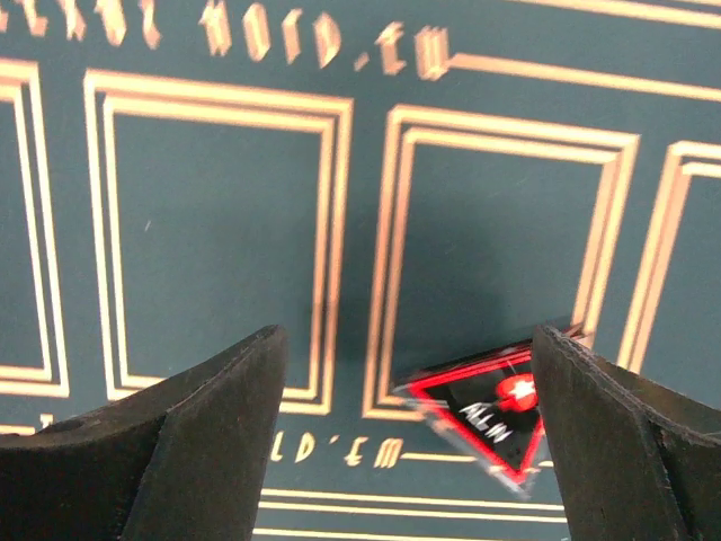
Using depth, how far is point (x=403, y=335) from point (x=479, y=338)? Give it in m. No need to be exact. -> 0.03 m.
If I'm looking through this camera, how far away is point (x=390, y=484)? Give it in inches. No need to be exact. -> 7 in.
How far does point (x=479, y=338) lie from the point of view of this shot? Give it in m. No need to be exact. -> 0.17 m.
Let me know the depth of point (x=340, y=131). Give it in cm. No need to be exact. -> 15 cm.
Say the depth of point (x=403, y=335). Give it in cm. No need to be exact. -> 17 cm.
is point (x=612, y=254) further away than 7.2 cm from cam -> Yes.
